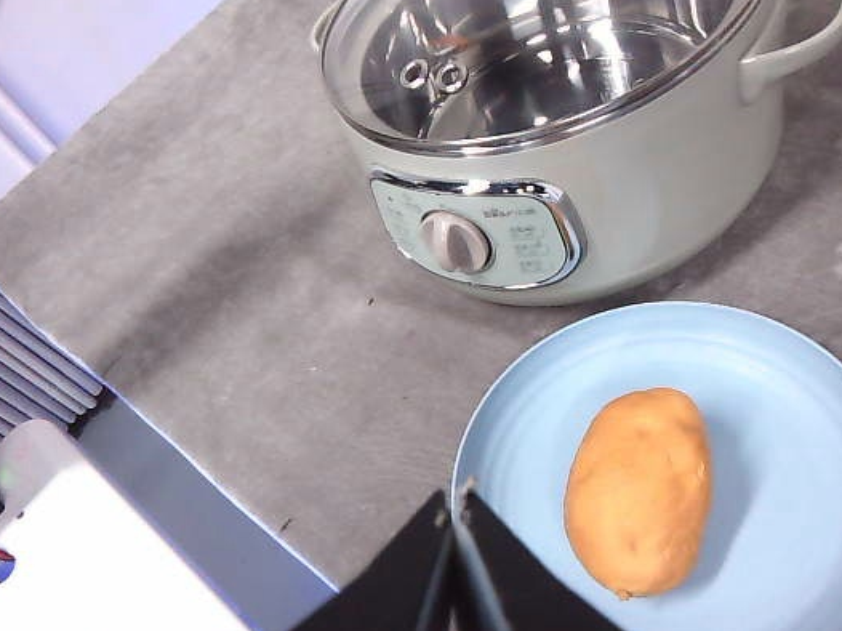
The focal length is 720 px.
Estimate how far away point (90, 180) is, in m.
0.700
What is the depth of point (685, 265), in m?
0.424
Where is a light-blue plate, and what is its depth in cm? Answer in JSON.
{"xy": [802, 546], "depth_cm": 31.9}
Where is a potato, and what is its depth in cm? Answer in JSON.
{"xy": [639, 487], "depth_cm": 29.8}
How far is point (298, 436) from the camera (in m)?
0.448
